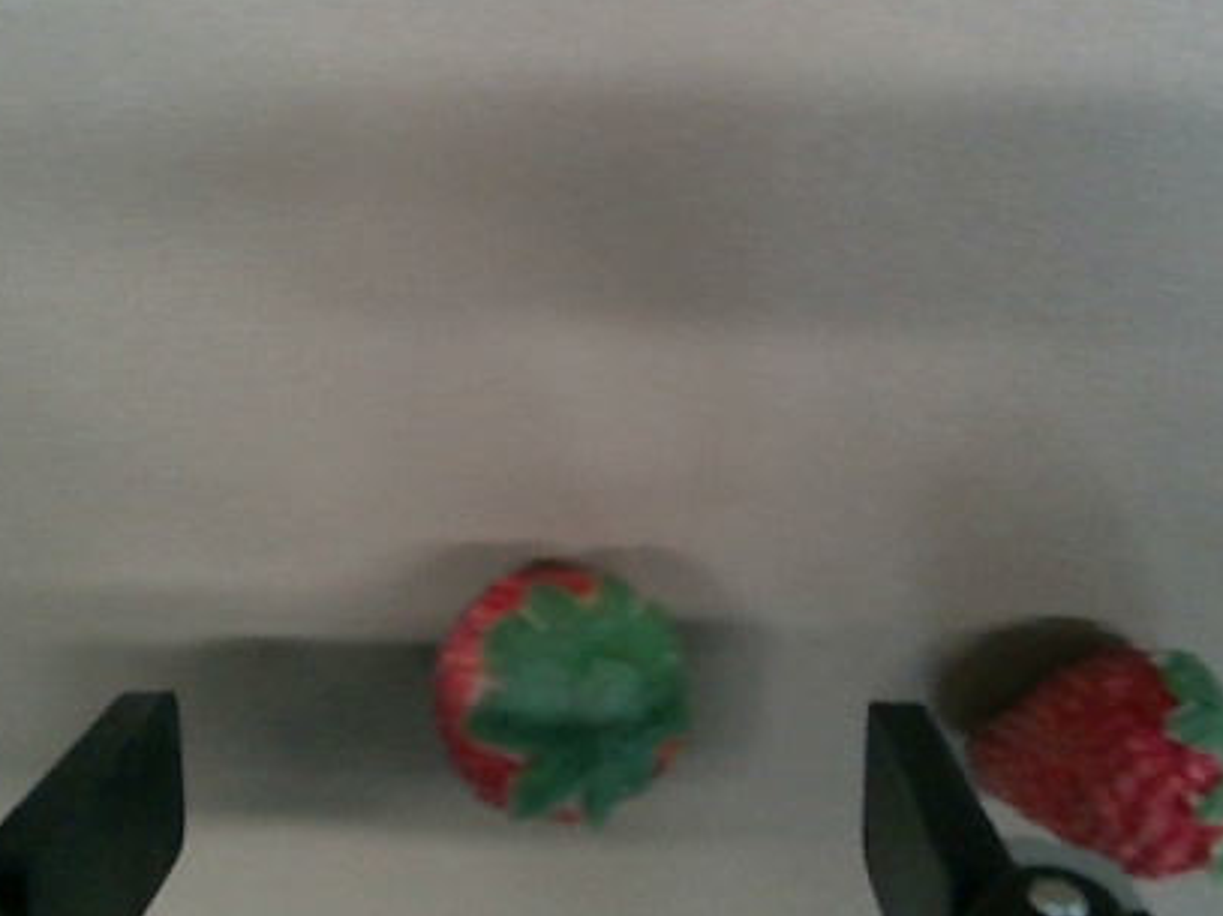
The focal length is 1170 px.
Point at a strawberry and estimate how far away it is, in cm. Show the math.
Location: (1128, 755)
Edges: (1113, 650), (1113, 860)
Span in pixels = 860 - 650 = 210 px
Actual span ≈ 2.7 cm
Depth = focal length * actual span / span in pixels = 1170 * 2.7 / 210 = 15.0 cm
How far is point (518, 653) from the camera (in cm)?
14.4
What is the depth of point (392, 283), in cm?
14.6
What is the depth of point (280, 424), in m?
0.151
